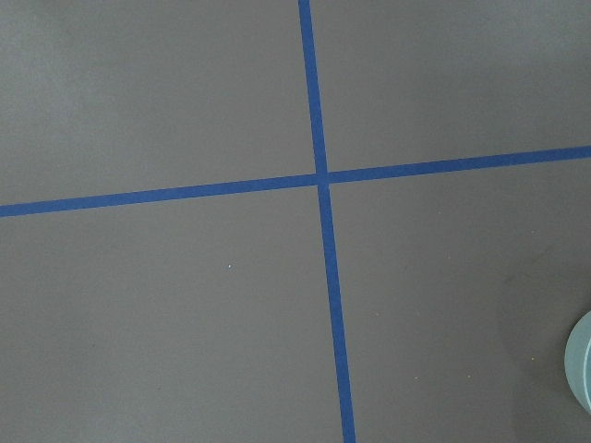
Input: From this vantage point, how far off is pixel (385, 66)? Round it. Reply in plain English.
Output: It's 0.37 metres away.
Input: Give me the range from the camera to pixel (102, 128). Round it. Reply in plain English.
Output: Maybe 0.38 metres.
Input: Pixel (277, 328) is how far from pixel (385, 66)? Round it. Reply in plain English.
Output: Roughly 0.24 metres in a straight line.
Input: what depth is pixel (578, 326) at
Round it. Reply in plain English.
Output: Close to 0.34 metres.
